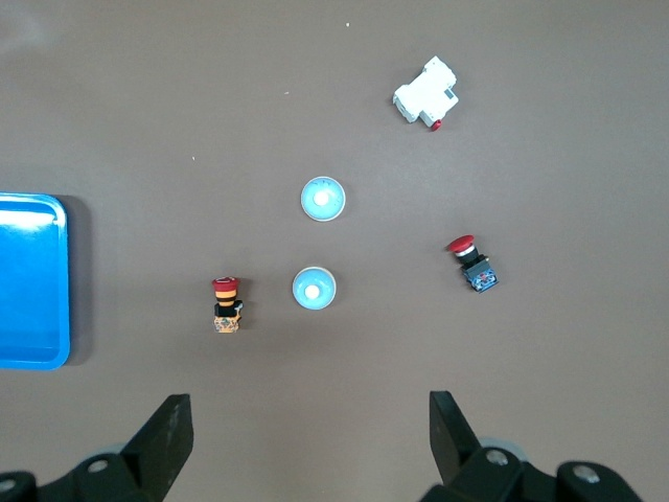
[request] How far is the spot at pixel (x=321, y=179) from me, looking through this camera? A rough figure will do. Don't use digits.
[reply] Fifty-seven centimetres
[request] How far away does the spot at pixel (x=521, y=365) sit from the point where this was shot? A rough figure will do. Don't use digits.
[reply] Sixty centimetres
[request] Find the distance between the spot at pixel (x=124, y=41) and the spot at pixel (x=321, y=179). A rough figure will do. Don't use digits.
[reply] Thirty-five centimetres
[request] I'm wondering how far the spot at pixel (x=275, y=282) is from the spot at pixel (x=635, y=269). A rough figure will do. Don't use digits.
[reply] Fifty-three centimetres
[request] depth of the spot at pixel (x=482, y=230)
A rough figure will do. Don't use digits.
[reply] Fifty-nine centimetres
[request] Quick one: depth of the spot at pixel (x=275, y=282)? A rough figure will do. Don't use digits.
[reply] Sixty-one centimetres
